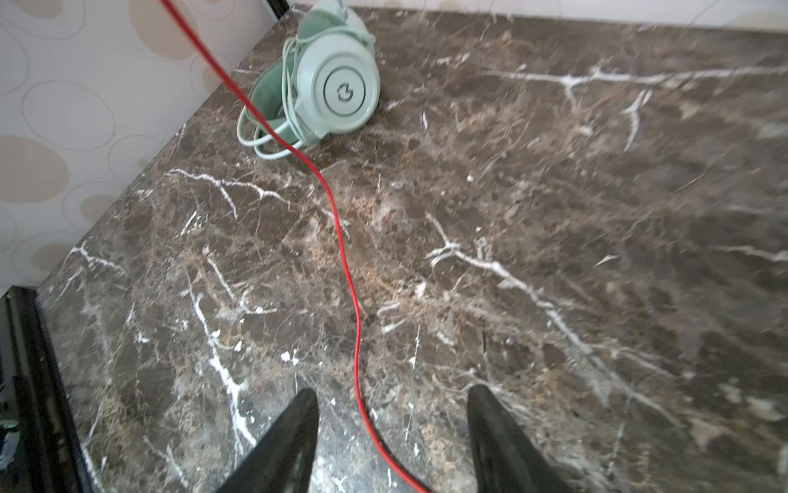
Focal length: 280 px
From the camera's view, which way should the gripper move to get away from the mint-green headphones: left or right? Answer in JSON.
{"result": "right"}

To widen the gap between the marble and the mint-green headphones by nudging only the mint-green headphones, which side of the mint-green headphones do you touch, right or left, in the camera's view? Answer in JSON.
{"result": "right"}

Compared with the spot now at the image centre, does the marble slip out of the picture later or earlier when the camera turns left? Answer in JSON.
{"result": "earlier"}

